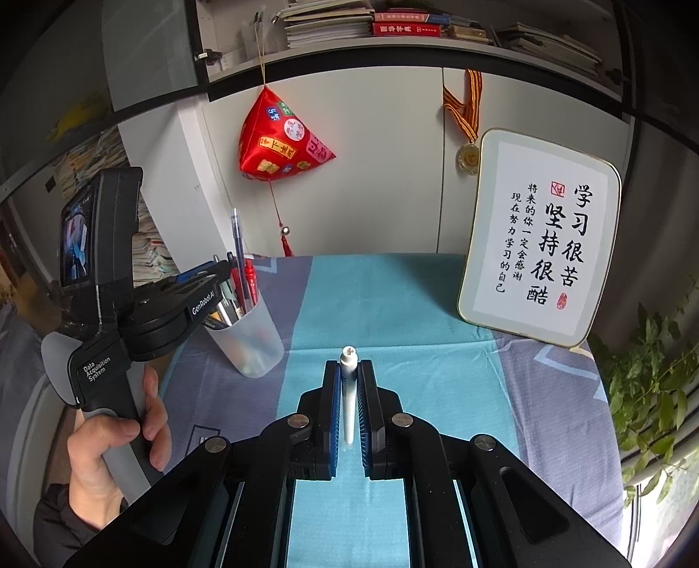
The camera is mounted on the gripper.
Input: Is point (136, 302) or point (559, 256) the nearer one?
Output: point (136, 302)
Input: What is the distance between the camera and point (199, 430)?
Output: 25.0 centimeters
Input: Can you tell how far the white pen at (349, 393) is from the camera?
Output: 12.4 centimeters
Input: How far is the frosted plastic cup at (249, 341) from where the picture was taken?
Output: 26.3 centimeters
